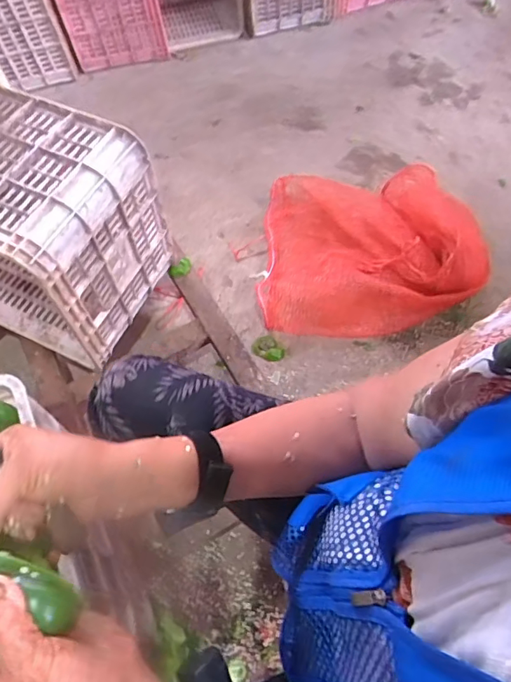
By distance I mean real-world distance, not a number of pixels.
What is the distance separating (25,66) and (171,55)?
1.217 ft

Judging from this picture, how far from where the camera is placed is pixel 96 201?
75.2cm

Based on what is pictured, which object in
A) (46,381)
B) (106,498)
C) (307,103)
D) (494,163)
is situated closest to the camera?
(106,498)

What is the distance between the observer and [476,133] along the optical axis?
1.096m

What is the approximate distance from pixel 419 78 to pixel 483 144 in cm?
20.5

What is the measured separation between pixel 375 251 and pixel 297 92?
47.8cm

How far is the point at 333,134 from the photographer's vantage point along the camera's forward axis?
45.93 inches

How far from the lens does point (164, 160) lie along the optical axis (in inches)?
48.27

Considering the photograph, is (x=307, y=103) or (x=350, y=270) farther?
(x=307, y=103)

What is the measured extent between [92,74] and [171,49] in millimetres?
218

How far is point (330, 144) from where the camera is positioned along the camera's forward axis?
3.821 feet

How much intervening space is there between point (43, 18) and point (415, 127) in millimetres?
895

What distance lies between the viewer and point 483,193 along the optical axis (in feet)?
3.401

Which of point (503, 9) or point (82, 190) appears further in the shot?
point (503, 9)

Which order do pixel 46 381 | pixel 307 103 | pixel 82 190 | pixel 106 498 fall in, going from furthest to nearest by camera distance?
pixel 307 103
pixel 46 381
pixel 82 190
pixel 106 498

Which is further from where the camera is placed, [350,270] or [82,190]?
[350,270]

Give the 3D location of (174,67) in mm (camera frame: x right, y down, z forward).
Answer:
(-203, -682, 1272)

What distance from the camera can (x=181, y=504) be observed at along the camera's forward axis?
412 millimetres

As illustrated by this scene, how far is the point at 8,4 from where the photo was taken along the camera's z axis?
45.75 inches

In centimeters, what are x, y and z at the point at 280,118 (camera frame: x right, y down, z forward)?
(6.0, -53.3, 121.7)

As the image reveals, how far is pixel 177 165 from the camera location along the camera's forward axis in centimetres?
121.9

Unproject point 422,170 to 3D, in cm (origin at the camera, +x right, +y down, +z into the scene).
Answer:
(34.1, -34.8, 104.1)

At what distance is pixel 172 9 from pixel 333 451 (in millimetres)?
1277
